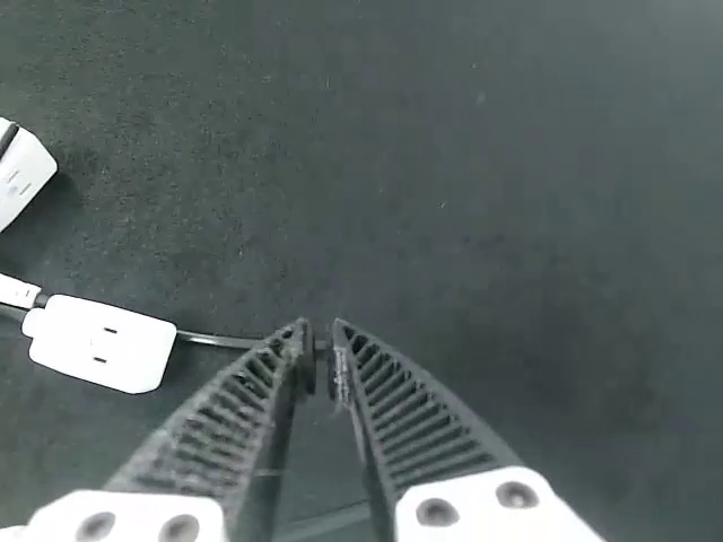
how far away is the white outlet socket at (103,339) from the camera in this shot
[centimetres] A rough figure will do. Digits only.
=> 20
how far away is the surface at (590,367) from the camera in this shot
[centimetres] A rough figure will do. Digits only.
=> 26
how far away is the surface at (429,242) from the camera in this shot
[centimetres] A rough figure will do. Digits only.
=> 27
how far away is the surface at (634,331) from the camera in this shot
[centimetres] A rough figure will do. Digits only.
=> 27
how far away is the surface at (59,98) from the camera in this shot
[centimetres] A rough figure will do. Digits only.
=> 26
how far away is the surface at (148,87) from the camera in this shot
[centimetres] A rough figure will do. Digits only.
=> 28
